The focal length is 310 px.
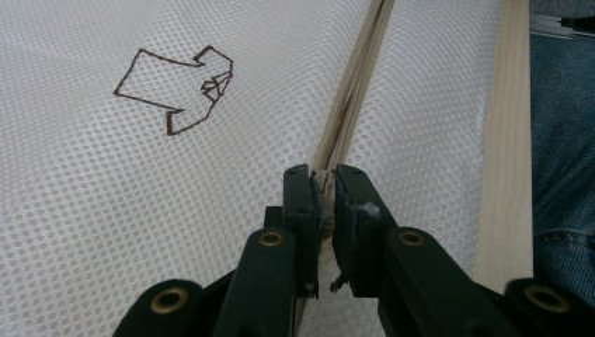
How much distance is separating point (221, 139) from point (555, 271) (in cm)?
21.7

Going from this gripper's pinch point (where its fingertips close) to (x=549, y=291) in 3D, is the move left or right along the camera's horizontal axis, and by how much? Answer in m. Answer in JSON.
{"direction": "right", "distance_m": 0.036}

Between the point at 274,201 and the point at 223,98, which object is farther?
the point at 223,98

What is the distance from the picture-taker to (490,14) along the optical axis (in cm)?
18.9

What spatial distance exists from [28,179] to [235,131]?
4.22 inches

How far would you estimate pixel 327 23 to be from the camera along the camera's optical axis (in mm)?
192

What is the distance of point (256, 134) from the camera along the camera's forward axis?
0.527 ft

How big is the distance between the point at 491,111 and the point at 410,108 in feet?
0.156

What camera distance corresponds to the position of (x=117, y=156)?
0.159 meters

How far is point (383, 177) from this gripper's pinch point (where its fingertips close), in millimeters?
34

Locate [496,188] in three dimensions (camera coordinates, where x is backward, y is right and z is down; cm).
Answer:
(-14.5, 9.5, 1.0)

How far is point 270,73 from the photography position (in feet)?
0.592

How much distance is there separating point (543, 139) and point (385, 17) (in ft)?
0.465

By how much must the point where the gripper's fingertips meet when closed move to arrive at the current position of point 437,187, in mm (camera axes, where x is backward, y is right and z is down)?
(-29, 56, 1)

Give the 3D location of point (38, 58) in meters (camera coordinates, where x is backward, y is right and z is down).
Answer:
(-0.195, -0.167, -0.071)

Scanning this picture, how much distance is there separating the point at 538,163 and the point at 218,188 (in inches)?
8.61

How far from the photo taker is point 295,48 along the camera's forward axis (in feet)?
0.612

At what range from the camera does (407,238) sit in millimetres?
70

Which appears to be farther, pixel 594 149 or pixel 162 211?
pixel 594 149

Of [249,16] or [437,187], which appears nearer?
[437,187]

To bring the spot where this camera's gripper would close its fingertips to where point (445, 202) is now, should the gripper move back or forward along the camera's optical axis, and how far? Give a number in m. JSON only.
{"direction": "forward", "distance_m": 0.027}

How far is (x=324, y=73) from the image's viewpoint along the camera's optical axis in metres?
0.170

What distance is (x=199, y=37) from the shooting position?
0.196 m

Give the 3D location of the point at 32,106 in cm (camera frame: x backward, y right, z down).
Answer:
(-17.8, -15.6, -3.7)

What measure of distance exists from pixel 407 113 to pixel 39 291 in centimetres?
17.5
